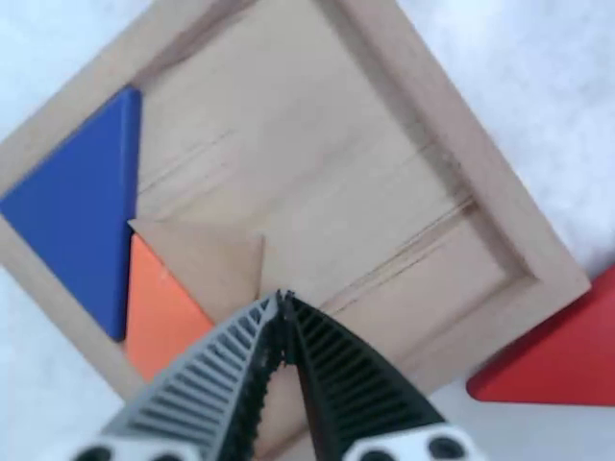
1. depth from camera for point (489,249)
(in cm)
Roughly 12cm.
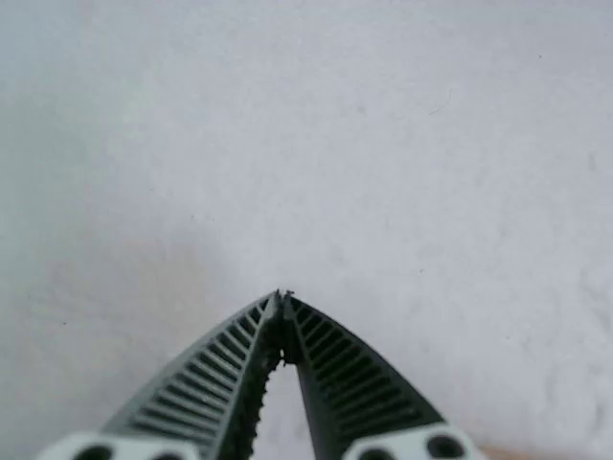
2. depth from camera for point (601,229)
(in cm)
Roughly 20cm.
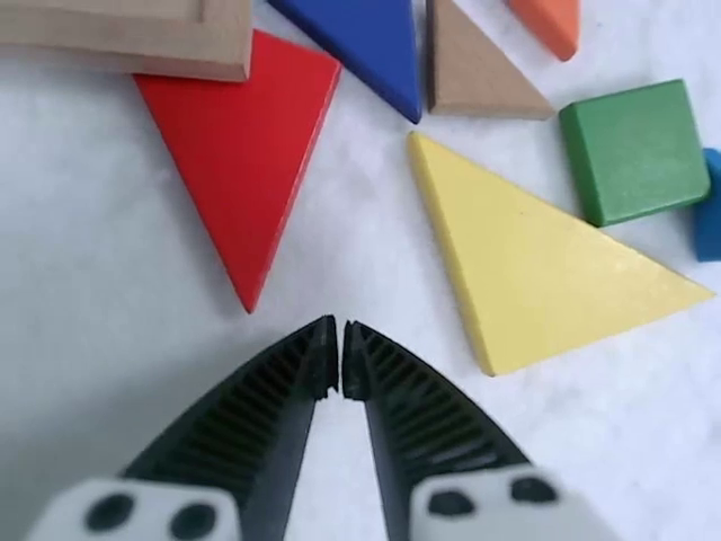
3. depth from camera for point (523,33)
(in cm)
Roughly 15cm.
